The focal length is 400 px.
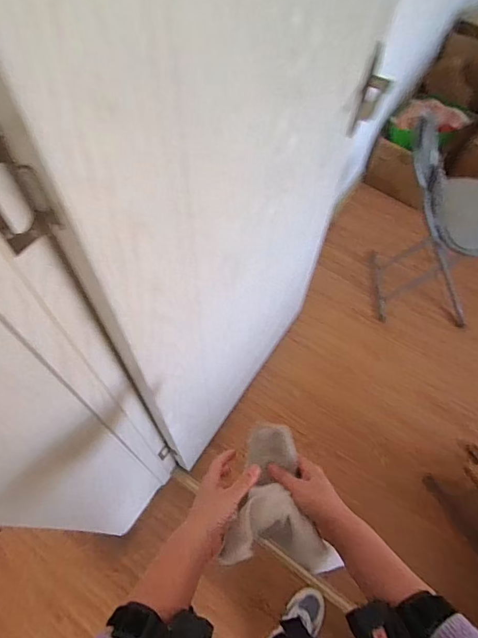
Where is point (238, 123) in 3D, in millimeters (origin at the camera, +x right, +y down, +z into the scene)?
(-4, -242, 512)

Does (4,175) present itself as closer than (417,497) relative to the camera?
Yes

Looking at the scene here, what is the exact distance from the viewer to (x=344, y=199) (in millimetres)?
2259

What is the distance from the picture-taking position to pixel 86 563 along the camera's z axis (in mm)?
1398

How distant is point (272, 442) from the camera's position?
609 millimetres

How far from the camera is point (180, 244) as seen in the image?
1.738 ft

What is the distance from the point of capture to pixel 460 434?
1.629 m

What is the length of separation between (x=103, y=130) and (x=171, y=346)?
1.397 feet

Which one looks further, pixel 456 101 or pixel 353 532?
pixel 456 101

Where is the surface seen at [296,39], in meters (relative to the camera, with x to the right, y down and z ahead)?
(0.070, -0.359, 0.543)

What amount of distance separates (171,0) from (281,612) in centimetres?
161.8

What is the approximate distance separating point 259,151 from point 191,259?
0.672 ft

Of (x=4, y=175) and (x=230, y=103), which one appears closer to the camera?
(x=4, y=175)

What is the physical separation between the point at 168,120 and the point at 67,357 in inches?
12.07

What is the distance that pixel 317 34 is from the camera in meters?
0.575

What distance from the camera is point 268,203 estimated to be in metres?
0.763

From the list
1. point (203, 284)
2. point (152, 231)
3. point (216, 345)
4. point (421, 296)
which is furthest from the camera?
point (421, 296)

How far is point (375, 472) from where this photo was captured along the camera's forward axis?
5.537 ft

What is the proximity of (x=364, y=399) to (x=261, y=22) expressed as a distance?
1558mm

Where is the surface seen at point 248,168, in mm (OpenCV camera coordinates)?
(10, -226, 624)

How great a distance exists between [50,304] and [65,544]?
55.85 inches

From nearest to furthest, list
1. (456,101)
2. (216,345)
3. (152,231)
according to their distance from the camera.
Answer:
(152,231) → (216,345) → (456,101)

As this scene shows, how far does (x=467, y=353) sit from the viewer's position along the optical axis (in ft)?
6.639
